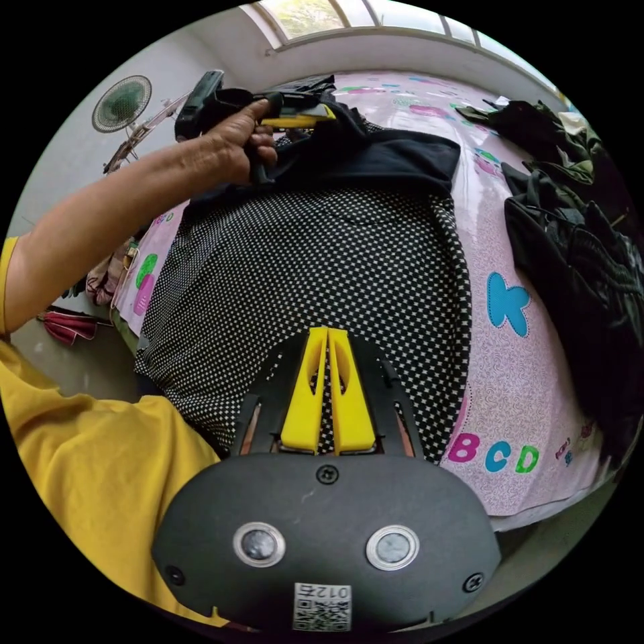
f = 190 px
[INFO] the spot at (249, 494) camera range: 1.5 inches
[INFO] measured depth of the spot at (265, 430): 2.4 inches
[INFO] d(the spot at (387, 465), the spot at (249, 485)): 1.6 inches
[INFO] distance from camera to the spot at (337, 493): 1.6 inches
[INFO] distance camera to the spot at (249, 485): 1.6 inches
[INFO] Euclidean distance the spot at (328, 487) to the spot at (337, 493): 0.1 inches
